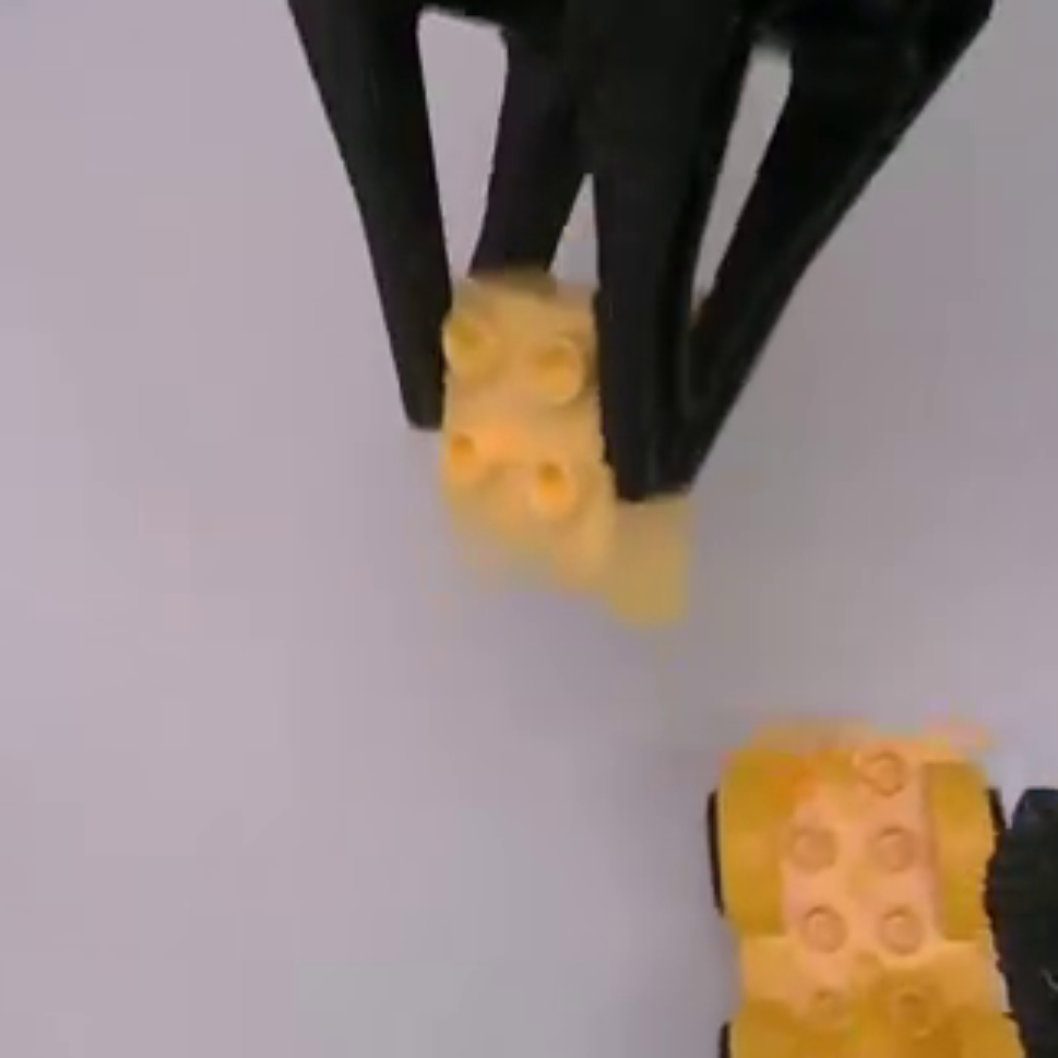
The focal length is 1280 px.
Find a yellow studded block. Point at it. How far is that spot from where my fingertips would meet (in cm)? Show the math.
Where the fingertips would meet: at (434, 860), depth ~ 9.5 cm
Yellow studded block: at (525, 479), depth ~ 17.2 cm
Forward = object depth - fingertip depth = 17.2 - 9.5 = 7.7 cm
Right of the fingertips ~ 1.3 cm
Down from the fingertips ~ -2.3 cm
Distance = sqrt(forward**2 + right**2 + down**2) = sqrt(7.7**2 + 1.3**2 + (-2.3)**2) = 8.1 cm
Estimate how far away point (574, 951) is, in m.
0.298
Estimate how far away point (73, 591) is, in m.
0.382
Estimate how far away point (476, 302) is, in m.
0.176
